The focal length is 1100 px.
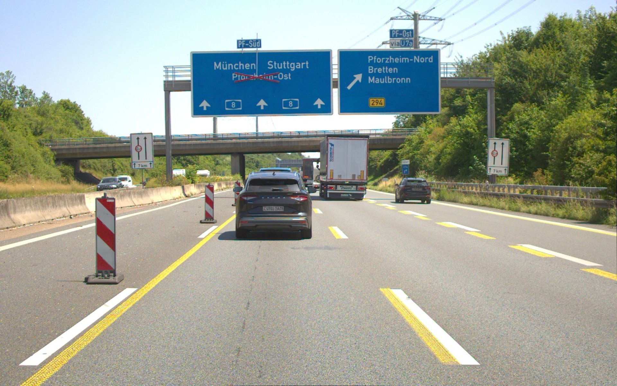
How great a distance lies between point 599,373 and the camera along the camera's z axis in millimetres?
8671

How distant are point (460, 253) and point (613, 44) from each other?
180 feet

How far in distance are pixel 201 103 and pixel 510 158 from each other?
836 inches

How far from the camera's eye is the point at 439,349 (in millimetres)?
9737

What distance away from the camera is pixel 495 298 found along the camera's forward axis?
13.9 m

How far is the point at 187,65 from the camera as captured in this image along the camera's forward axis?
73.5 metres

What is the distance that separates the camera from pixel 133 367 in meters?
8.70

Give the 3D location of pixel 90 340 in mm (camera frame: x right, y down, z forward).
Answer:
(-1971, 1373, 10035)

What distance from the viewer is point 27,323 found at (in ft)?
36.8

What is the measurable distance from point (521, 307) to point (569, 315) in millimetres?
900

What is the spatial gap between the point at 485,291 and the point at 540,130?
179ft

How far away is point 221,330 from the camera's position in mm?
10651

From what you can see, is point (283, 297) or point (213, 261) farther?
point (213, 261)

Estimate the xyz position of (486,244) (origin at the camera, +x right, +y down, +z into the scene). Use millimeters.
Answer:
(4035, 1239, 24688)

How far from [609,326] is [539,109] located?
5963cm

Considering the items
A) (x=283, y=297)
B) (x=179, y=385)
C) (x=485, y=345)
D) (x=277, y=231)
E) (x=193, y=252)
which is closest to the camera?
(x=179, y=385)

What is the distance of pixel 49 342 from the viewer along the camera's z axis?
32.7 ft

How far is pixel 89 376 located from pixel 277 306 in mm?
4615

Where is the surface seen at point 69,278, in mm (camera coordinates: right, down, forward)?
(-3425, 1280, 15934)

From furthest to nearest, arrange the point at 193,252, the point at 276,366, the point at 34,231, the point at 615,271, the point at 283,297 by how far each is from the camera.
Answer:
1. the point at 34,231
2. the point at 193,252
3. the point at 615,271
4. the point at 283,297
5. the point at 276,366

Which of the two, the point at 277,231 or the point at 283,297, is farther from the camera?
the point at 277,231

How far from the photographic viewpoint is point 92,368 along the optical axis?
28.5 ft

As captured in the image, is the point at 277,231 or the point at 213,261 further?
the point at 277,231
